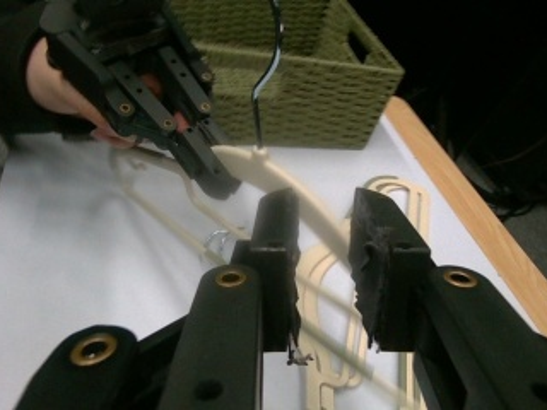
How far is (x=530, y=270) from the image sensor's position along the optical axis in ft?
1.51

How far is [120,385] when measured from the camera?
0.05 m

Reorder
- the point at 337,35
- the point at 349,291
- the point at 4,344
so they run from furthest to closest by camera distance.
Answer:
the point at 337,35, the point at 349,291, the point at 4,344

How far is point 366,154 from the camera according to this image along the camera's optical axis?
0.51 metres

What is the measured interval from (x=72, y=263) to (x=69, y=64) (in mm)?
176

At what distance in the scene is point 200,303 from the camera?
0.207ft

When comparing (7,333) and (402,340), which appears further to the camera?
(7,333)

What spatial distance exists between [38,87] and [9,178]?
12.6 centimetres

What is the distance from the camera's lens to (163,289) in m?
0.31

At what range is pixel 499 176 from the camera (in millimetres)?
1547

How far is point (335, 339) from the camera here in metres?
0.32

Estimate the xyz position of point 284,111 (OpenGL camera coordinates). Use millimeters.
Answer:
(13, 109, -436)

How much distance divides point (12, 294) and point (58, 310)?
0.04 m

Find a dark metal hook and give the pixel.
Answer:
(267,77)

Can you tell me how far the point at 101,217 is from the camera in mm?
346

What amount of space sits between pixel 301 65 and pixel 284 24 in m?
0.27

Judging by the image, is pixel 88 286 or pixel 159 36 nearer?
pixel 159 36

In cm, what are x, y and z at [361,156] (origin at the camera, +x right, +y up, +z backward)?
(12.1, 6.7, -50.6)
